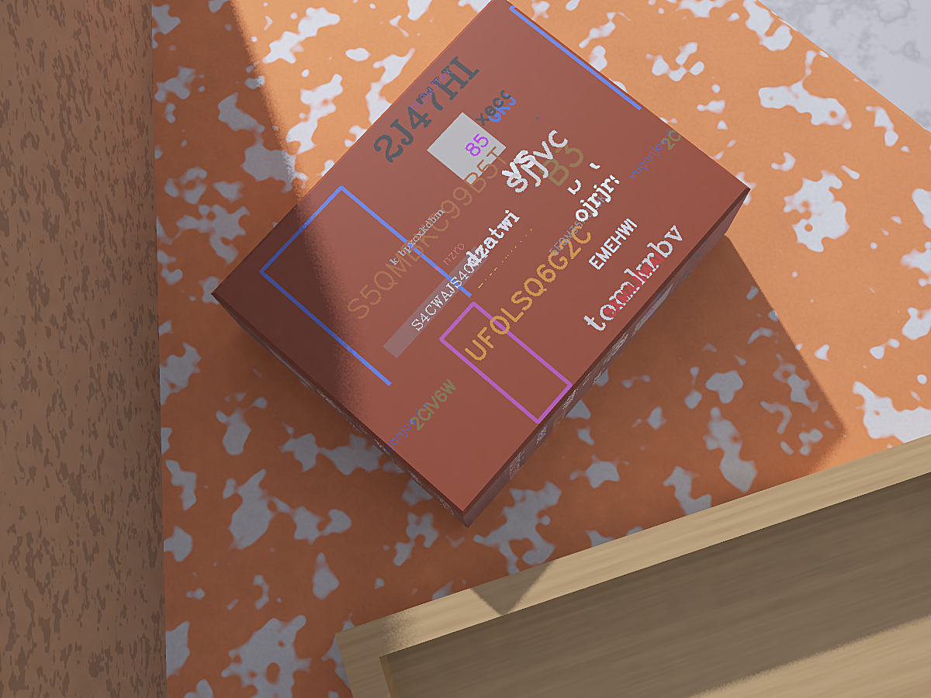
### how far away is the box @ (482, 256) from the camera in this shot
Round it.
23cm

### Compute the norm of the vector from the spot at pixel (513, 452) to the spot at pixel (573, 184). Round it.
6cm

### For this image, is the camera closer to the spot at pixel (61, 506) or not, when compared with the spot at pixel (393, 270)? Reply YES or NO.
YES

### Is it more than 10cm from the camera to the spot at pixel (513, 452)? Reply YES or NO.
YES

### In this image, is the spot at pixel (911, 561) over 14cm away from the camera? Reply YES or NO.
YES

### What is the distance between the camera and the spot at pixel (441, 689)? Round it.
24cm

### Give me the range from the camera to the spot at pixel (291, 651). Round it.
24cm

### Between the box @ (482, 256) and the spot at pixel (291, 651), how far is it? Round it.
9cm

